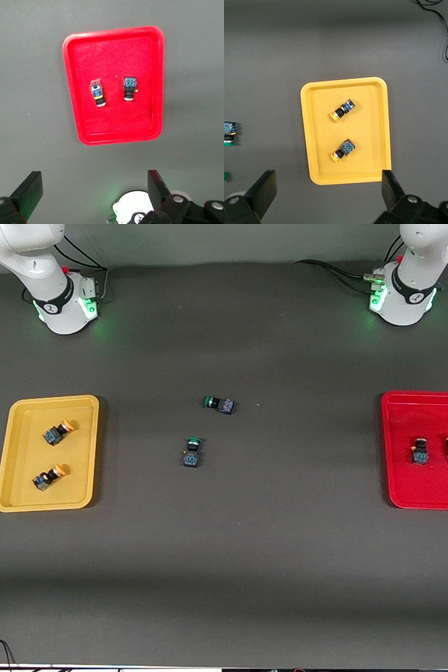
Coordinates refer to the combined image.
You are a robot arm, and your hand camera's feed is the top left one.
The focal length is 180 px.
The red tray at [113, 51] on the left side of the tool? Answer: nope
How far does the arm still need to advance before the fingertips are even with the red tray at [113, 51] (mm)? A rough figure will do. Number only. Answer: 352
